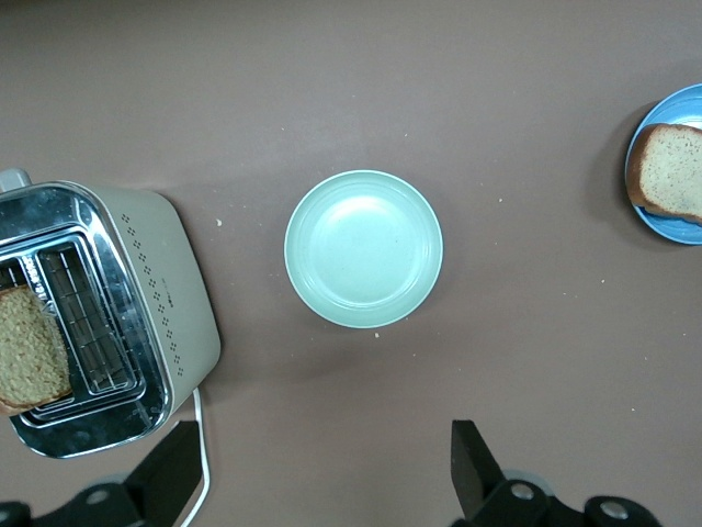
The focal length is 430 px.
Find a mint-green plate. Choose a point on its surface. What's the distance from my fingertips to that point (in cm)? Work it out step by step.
Where the fingertips would meet: at (327, 429), depth ≈ 16.4 cm
Mint-green plate: at (362, 249), depth ≈ 55.1 cm
Forward = object depth - fingertip depth = 55.1 - 16.4 = 38.7 cm
Right of the fingertips ≈ 2.1 cm
Down from the fingertips ≈ -8.6 cm
Total distance = sqrt(forward^2 + right^2 + down^2) = sqrt(38.7^2 + 2.1^2 + (-8.6)^2) = 39.7 cm
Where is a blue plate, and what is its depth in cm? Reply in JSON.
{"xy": [677, 108], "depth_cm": 53.0}
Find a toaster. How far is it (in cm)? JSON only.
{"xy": [166, 296], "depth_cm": 43.0}
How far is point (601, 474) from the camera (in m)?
0.607
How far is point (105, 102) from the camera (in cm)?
52.8
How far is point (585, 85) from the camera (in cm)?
53.7
